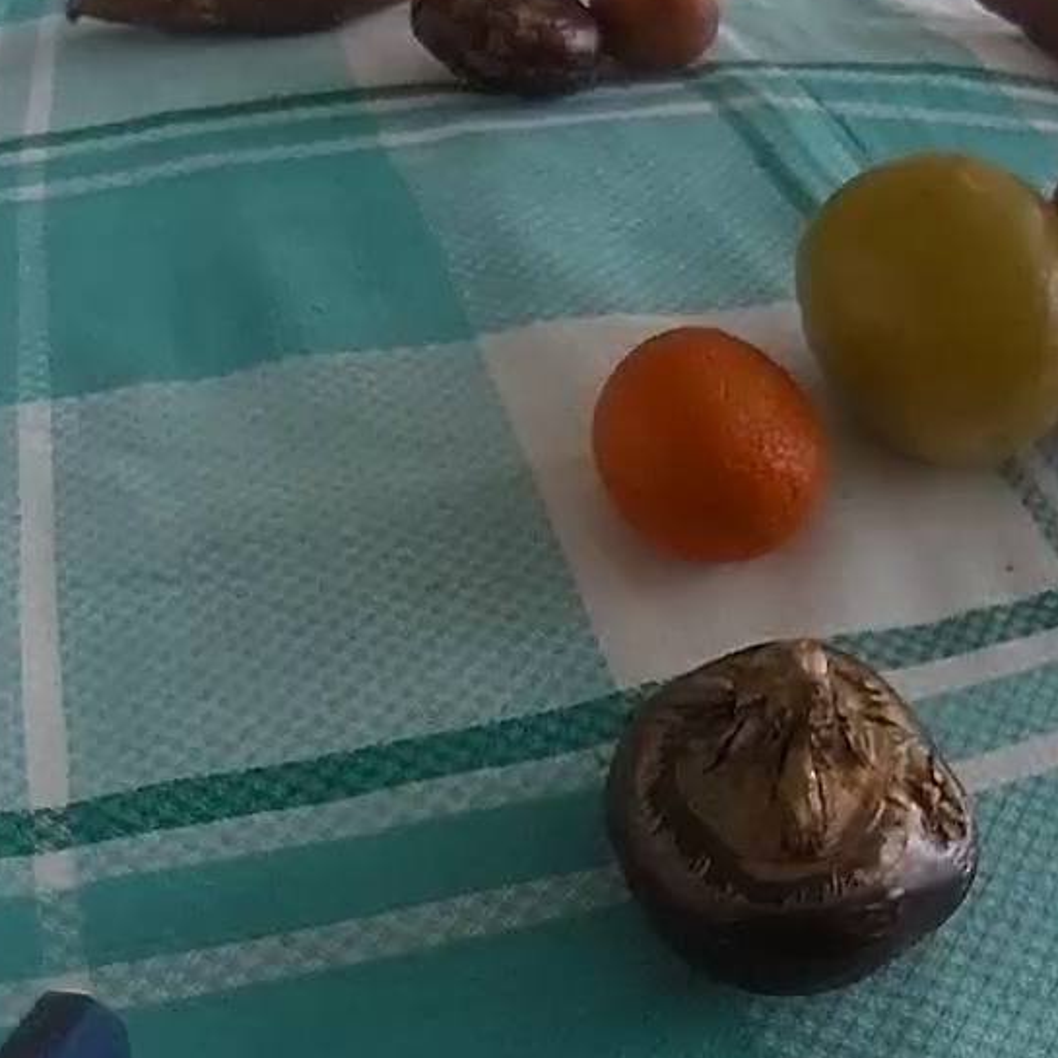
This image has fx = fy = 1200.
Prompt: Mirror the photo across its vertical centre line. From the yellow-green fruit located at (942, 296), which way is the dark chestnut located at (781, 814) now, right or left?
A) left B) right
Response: B

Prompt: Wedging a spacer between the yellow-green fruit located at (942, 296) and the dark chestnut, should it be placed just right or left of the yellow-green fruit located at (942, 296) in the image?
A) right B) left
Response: B

